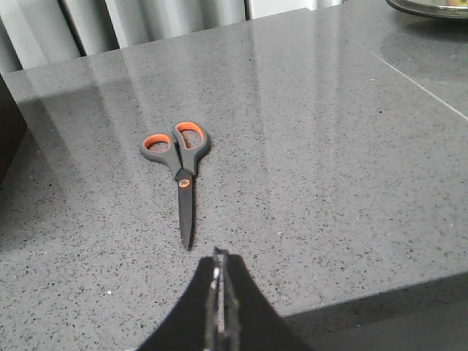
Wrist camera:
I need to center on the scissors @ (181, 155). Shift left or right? left
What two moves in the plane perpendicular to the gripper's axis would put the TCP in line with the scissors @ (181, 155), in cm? 3.8 cm left, then 5.1 cm down
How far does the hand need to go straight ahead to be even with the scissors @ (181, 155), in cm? 29.9 cm
